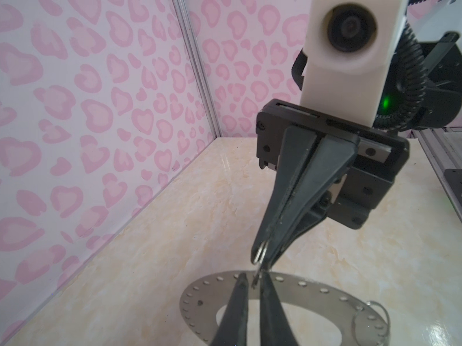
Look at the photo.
**Is the disc at (362, 326) rightward of where the gripper currently is? Yes or no?**
Yes.

**Check the wrist cam and decide if the hand goes up or down to aim at the disc at (362, 326). Reply in plain English.**
Should be down.

**Can you tell how far the disc at (362, 326) is from the camera (centimetres)? Reply in plain English.**
It's roughly 9.9 cm from the lens.

